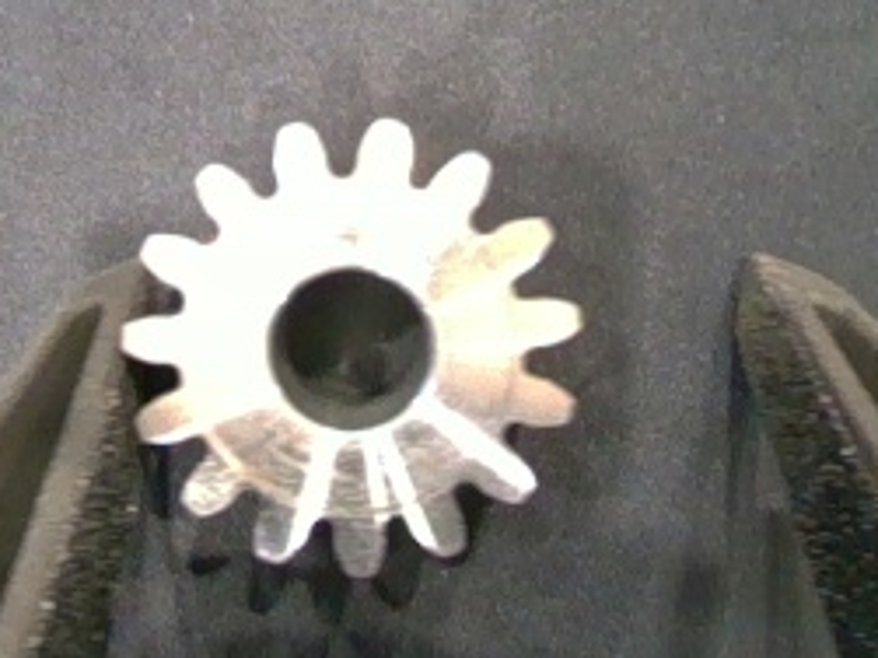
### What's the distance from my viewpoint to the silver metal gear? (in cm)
10.9 cm

